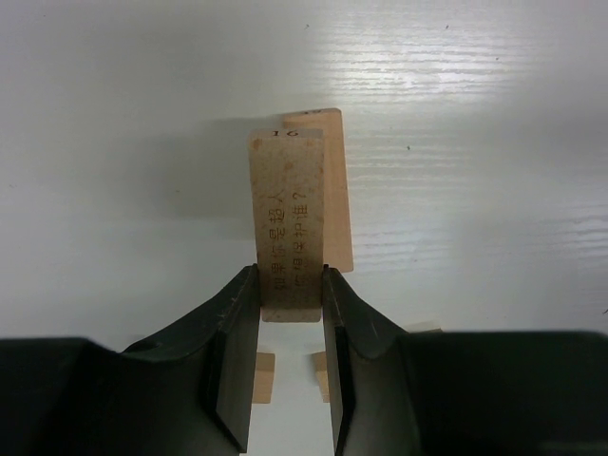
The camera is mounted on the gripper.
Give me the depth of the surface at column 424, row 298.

20.3 cm from the camera.

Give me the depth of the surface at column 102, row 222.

17.9 cm from the camera.

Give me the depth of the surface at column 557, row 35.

15.6 cm from the camera.

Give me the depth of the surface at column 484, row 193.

18.1 cm from the camera.

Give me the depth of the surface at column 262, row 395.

20.7 cm from the camera.

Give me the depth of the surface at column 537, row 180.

18.0 cm from the camera.

